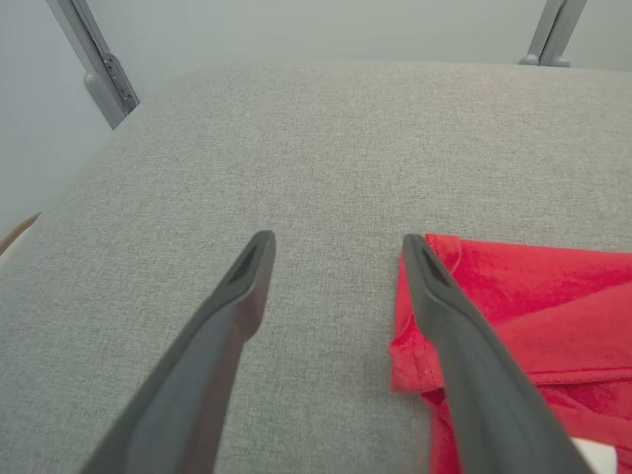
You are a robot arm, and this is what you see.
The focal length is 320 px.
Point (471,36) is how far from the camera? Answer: about 64.1cm
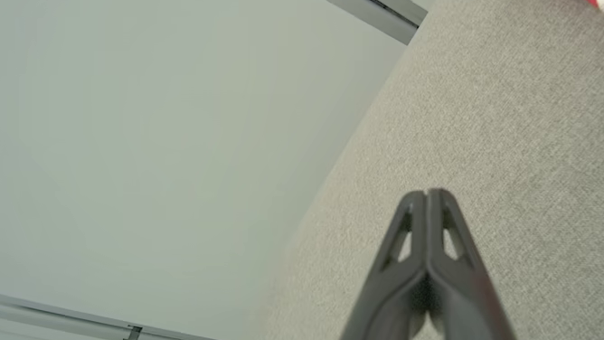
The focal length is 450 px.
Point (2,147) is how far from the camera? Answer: about 101.5cm
